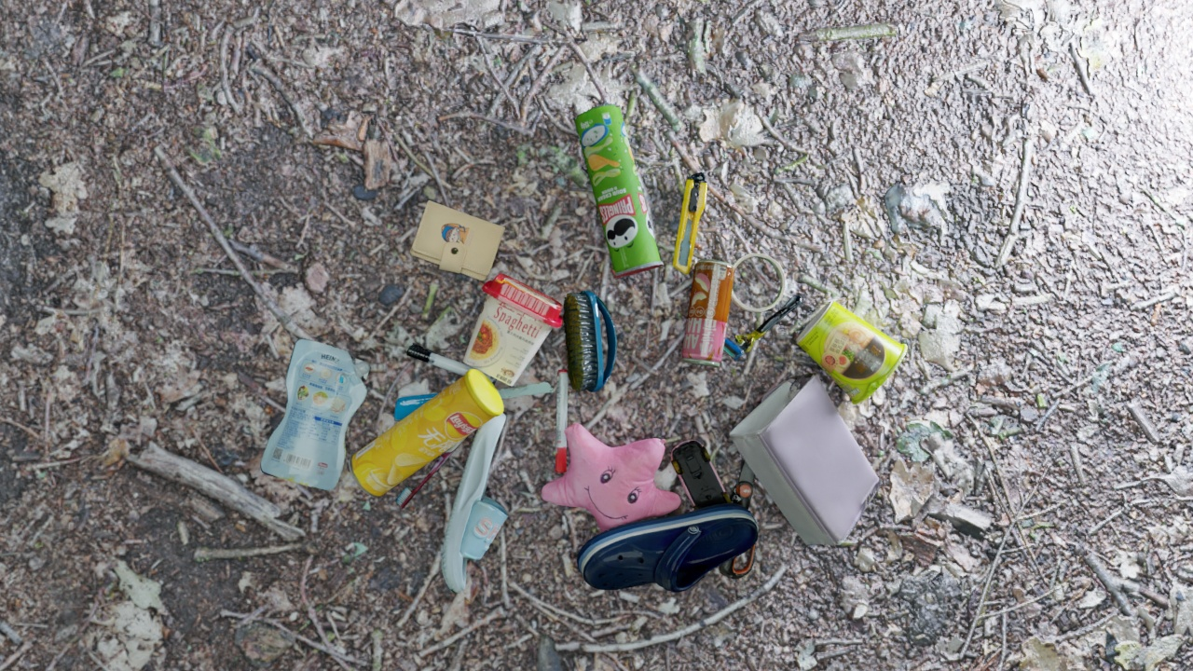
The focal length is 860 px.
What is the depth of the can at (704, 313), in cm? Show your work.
Edges: (716, 260), (701, 365)
Actual size parallel to the image plane ≈ 15.1 cm
Size in pixels = sqrt((716 - 701)^2 + (365 - 260)^2) = 106 px
Depth = focal length * actual size / size in pixels = 860 * 15.1 / 106 = 122.5 cm
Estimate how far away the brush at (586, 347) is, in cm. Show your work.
Edges: (587, 290), (594, 392)
Actual size parallel to the image plane ≈ 14.4 cm
Size in pixels = sqrt((594 - 587)^2 + (392 - 290)^2) = 102 px
Depth = focal length * actual size / size in pixels = 860 * 14.4 / 102 = 121.4 cm
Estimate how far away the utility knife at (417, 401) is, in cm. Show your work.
Edges: (394, 409), (549, 383)
Actual size parallel to the image plane ≈ 22.1 cm
Size in pixels = sqrt((549 - 394)^2 + (409 - 383)^2) = 157 px
Depth = focal length * actual size / size in pixels = 860 * 22.1 / 157 = 121.1 cm
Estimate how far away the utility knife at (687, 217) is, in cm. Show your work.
Edges: (699, 172), (681, 272)
Actual size parallel to the image plane ≈ 14.7 cm
Size in pixels = sqrt((699 - 681)^2 + (272 - 172)^2) = 102 px
Depth = focal length * actual size / size in pixels = 860 * 14.7 / 102 = 123.9 cm
